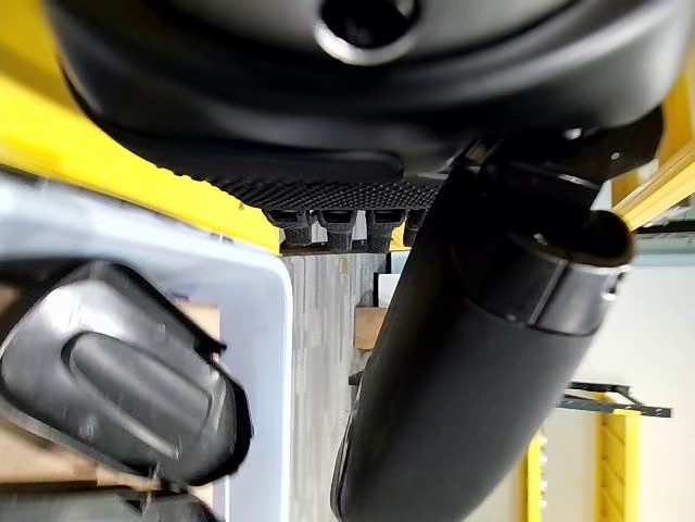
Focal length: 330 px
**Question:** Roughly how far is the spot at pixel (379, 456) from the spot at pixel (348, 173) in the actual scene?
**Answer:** 2.6in

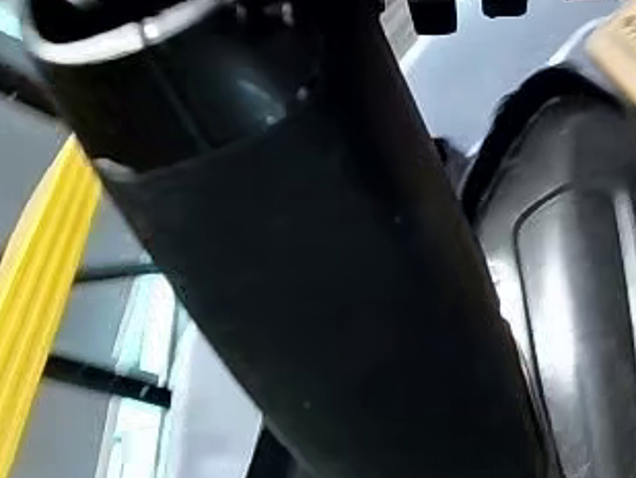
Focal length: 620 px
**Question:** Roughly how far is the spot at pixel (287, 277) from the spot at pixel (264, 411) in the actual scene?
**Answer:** 0.9in

